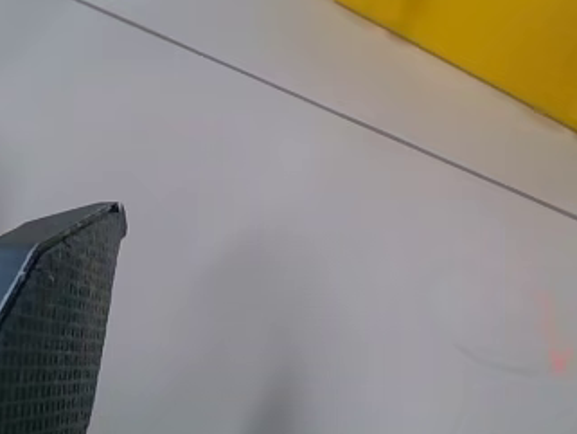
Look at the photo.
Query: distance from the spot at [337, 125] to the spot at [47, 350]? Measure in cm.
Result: 19.8 cm.
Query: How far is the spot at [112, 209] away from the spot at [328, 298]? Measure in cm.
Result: 10.2 cm.
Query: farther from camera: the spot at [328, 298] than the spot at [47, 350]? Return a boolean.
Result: True
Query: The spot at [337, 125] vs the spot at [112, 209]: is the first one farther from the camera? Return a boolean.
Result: True
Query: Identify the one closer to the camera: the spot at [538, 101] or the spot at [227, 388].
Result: The spot at [227, 388].
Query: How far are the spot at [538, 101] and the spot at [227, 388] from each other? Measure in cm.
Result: 18.8 cm.
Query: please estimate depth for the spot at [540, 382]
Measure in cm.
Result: 18.9 cm.
